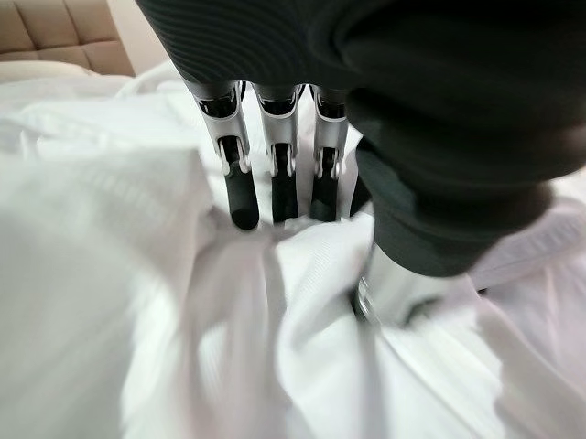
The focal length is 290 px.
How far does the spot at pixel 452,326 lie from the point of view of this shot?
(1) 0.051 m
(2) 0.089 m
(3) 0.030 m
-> 2
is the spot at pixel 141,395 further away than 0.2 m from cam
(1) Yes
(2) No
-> 2
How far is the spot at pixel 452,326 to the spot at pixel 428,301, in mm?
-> 15 mm.
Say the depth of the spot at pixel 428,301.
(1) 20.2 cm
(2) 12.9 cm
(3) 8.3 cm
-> 3
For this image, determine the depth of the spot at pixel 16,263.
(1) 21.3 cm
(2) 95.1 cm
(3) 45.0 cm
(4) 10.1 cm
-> 4
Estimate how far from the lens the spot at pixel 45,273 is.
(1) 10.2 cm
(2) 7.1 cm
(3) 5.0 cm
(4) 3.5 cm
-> 1
